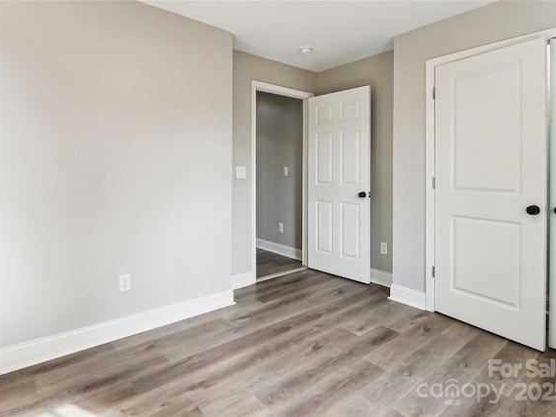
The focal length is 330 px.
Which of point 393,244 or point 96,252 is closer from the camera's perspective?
point 96,252

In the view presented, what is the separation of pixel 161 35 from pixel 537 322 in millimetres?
3245

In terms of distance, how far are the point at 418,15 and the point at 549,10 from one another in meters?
0.81

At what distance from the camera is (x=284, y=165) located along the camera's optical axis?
4.61 meters

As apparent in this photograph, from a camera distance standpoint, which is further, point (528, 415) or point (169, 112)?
point (169, 112)

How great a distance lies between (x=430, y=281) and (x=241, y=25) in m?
2.62

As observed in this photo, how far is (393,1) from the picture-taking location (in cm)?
236

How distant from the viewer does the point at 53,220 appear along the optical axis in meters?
2.05

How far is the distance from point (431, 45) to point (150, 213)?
102 inches

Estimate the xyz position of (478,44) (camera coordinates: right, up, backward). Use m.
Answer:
(1.46, 1.20, -2.44)

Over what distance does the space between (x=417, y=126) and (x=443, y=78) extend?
40 cm

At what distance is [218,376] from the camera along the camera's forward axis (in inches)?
74.7

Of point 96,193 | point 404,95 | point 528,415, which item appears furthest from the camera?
point 404,95

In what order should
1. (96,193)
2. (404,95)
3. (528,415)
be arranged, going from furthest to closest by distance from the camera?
(404,95) > (96,193) > (528,415)

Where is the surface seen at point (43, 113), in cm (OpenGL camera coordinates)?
(-140, 57, -199)

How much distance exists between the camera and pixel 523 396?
1.73m

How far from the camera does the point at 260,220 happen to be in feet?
16.9

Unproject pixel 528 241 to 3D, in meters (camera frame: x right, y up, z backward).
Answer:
(1.64, -0.22, -2.19)

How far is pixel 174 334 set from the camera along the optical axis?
240cm

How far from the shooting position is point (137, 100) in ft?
7.72

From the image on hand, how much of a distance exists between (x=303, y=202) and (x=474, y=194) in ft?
6.63

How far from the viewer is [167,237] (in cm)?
256

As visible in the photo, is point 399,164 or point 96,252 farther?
point 399,164
